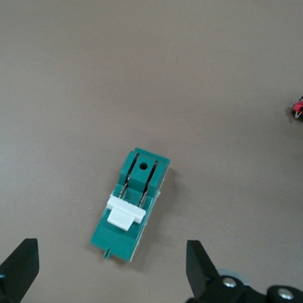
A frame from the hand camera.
> How much reach is still needed along the approach axis to get level with the switch at (133,208)?
0.084 meters
> What move in the plane perpendicular to the gripper's axis makes the tool tip face the switch at (133,208) head-on?
0.015 meters to the right, 0.006 meters up
